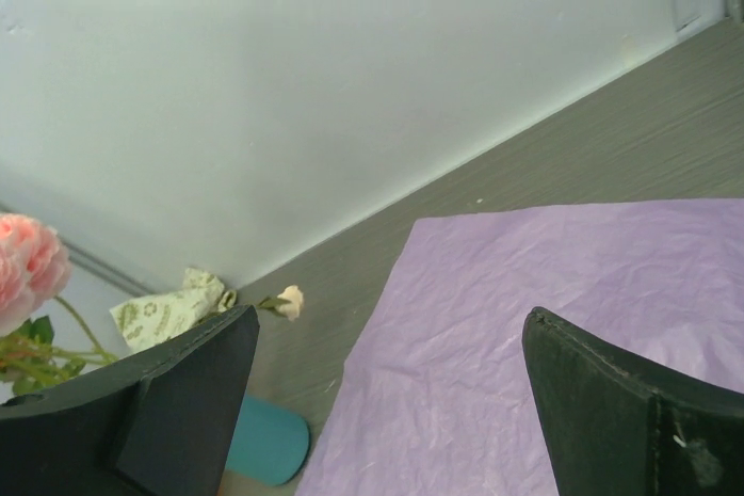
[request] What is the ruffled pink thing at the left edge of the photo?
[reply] A pink flower.
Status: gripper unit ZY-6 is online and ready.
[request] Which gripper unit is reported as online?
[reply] The unit reported as online is ZY-6.
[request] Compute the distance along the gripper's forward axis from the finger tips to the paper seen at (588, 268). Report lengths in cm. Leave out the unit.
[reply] 24.7
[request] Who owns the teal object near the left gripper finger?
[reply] I can't tell from the photo who owns it.
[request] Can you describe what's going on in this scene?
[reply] A dark two-fingered gripper is held open above a greyish surface with a large, wrinkled purple sheet spread across it. To the left are flowers, a patterned cloth-like item and a teal object, and a pale, plain wall or panel rises behind them.
